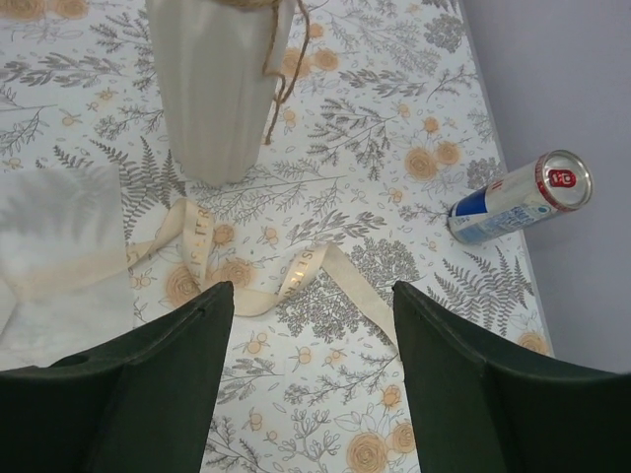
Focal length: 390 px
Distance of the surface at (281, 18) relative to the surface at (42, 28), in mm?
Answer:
Around 305 millimetres, point to point.
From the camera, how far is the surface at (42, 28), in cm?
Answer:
36.2 centimetres or so.
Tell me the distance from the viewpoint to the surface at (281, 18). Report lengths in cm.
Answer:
19.6 centimetres.
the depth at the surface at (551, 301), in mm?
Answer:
It's about 463 millimetres away.
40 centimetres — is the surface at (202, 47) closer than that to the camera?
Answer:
Yes
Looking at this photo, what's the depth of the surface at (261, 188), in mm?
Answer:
382 millimetres or so.
